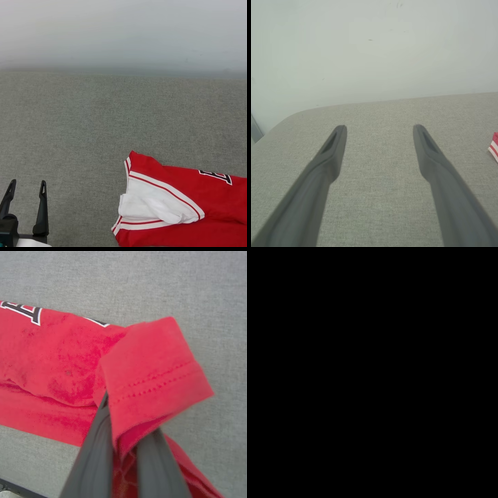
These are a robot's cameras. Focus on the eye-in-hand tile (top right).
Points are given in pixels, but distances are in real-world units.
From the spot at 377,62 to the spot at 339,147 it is 572 millimeters.
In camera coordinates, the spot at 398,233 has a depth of 189 millimeters.
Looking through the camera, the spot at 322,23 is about 564 millimeters away.
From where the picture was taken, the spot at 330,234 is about 201 millimeters away.
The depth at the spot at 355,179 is 256 millimeters.
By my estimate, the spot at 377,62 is 610 millimeters from the camera.
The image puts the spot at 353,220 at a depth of 209 millimeters.
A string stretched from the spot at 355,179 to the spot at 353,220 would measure 58 millimeters.
